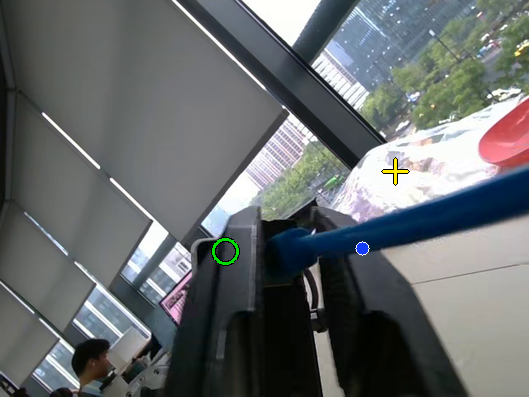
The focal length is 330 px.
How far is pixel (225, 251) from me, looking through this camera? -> About 7.2 centimeters
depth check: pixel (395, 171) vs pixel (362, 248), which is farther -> Pixel (395, 171)
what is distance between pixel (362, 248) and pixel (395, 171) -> About 55.9 centimeters
